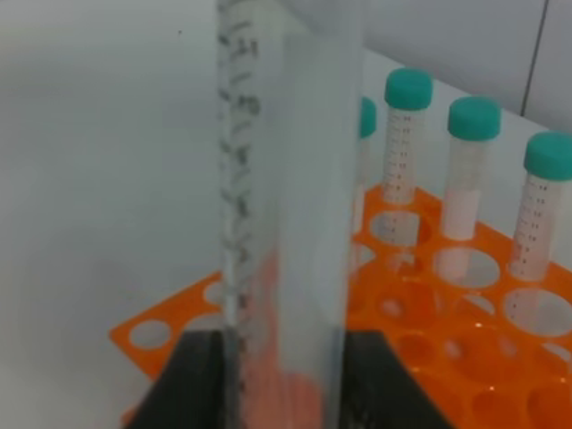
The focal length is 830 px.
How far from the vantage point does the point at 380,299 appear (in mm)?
367

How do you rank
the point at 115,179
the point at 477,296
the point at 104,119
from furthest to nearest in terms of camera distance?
the point at 104,119 > the point at 115,179 > the point at 477,296

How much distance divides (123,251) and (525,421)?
0.228 m

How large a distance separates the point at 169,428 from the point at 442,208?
29.8 centimetres

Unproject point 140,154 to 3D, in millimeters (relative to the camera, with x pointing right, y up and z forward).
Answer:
(-92, 38, 525)

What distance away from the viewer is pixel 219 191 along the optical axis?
0.495 metres

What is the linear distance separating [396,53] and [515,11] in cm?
11.8

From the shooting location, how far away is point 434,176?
1.707 ft

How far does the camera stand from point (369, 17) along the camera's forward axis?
2.195 feet

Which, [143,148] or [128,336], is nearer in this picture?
[128,336]

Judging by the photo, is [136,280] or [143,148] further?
[143,148]

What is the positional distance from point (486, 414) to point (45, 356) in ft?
0.649

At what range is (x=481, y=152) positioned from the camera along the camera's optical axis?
13.83 inches

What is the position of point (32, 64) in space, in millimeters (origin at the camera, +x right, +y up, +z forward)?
(-191, 113, 620)

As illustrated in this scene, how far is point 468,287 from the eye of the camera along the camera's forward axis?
0.370 metres

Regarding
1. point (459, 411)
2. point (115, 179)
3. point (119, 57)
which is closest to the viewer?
point (459, 411)

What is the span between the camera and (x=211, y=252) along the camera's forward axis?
17.69 inches

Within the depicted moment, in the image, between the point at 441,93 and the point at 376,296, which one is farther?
the point at 441,93

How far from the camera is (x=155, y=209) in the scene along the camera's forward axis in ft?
1.571

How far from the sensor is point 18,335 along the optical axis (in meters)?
0.396

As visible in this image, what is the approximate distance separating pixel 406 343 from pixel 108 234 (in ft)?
0.631

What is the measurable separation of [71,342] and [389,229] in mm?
159

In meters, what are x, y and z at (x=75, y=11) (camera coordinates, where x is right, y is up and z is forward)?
(-0.179, 0.172, 0.699)
